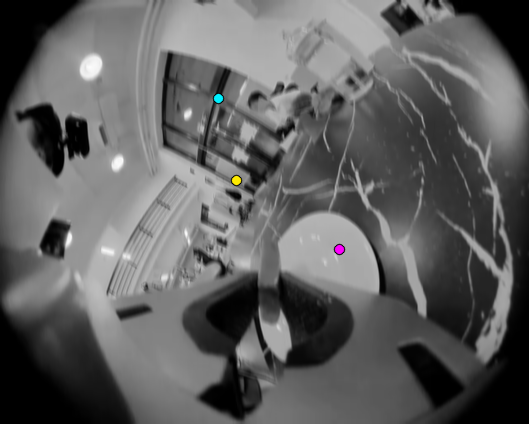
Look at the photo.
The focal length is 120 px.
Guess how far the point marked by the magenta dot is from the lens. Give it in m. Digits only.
0.10
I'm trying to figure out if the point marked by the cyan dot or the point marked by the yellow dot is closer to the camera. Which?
point marked by the cyan dot
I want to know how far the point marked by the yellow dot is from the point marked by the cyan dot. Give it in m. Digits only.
2.72
